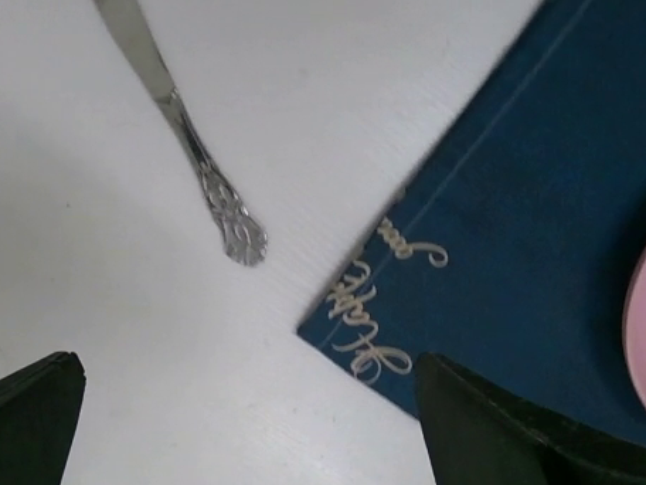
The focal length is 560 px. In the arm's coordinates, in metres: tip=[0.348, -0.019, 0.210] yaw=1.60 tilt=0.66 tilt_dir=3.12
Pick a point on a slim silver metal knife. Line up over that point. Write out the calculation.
Slim silver metal knife: pixel (244, 237)
Where the gripper would land: (249, 257)
Error right in the picture ~ -0.004 m
Error up in the picture ~ 0.013 m
Picture right, in the arm's axes = (cos(yaw), sin(yaw)) = (cos(1.60), sin(1.60)) = (-0.029, 1.000)
Picture up, in the arm's axes = (-sin(yaw), cos(yaw)) = (-1.000, -0.029)
Move = error right * picture right + error up * picture up = -0.004 * (-0.029, 1.000) + 0.013 * (-1.000, -0.029) = (-0.013, -0.004) m
Goal = tip + move = (0.348, -0.019) + (-0.013, -0.004) = (0.335, -0.023) m
Length of the move = sqrt((-0.013)**2 + (-0.004)**2) = 0.014 m
Lined up already (within 0.02 m)? 0.014 < 0.02, so yes
